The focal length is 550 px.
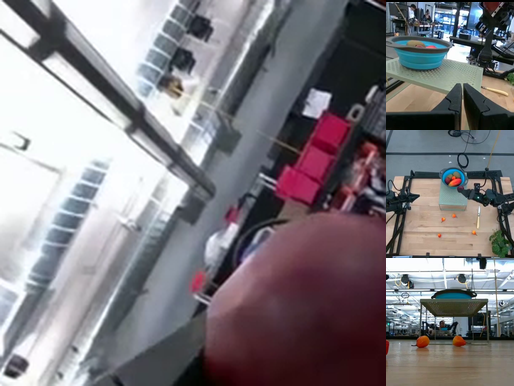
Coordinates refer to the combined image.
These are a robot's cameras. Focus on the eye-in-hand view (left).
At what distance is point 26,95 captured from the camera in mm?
3713

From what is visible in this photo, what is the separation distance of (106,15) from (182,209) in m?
2.06

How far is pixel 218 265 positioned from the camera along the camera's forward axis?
4216mm

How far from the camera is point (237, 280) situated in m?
0.09

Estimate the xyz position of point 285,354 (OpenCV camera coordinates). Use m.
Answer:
(0.013, 0.023, 0.075)

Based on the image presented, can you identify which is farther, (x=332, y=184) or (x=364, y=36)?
(x=364, y=36)

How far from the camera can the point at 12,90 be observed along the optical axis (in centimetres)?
360.3

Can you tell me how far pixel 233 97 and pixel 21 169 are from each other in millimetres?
2095

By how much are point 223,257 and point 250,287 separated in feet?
13.65

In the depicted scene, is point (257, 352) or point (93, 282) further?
point (93, 282)

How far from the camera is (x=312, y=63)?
4.99 m

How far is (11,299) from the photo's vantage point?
4103mm

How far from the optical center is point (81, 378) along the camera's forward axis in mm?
5247

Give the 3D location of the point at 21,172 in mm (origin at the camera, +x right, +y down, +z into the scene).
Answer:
(-1110, -122, 3928)

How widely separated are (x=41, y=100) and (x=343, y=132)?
7.609 ft

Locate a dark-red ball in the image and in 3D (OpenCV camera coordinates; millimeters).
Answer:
(351,358), at (22, 23, 72)

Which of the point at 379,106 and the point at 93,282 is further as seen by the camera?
the point at 93,282

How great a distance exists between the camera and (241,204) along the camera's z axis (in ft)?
14.80
